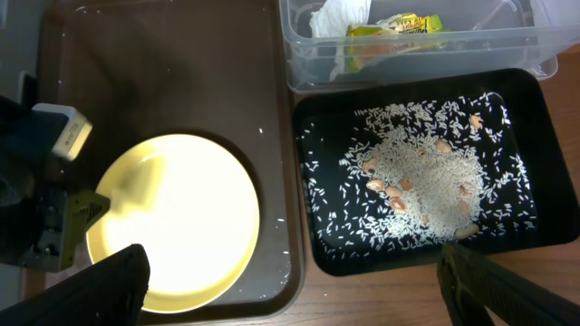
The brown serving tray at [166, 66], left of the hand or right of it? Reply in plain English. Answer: From the hand's current position, the brown serving tray at [166, 66] is to the left.
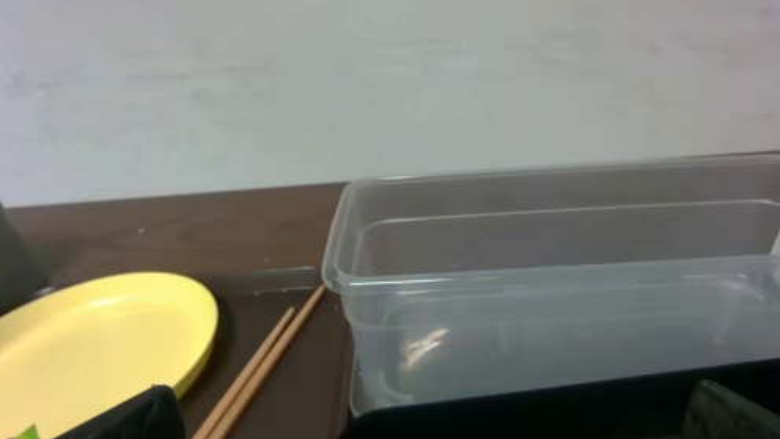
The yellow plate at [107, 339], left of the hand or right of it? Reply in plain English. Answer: From the hand's current position, the yellow plate at [107, 339] is to the left.
